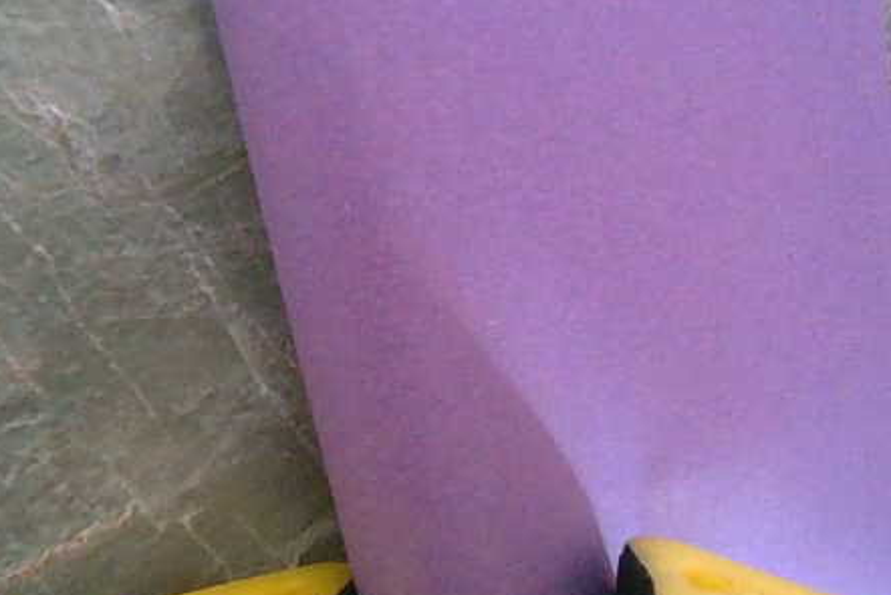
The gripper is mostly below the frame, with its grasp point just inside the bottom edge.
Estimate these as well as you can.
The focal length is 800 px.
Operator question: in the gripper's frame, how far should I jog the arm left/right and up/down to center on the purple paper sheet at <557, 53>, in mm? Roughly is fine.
Go 9 millimetres to the right and 57 millimetres up.
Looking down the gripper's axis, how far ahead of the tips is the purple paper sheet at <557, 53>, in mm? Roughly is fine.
21 millimetres or so.
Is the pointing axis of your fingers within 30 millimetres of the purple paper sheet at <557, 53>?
No
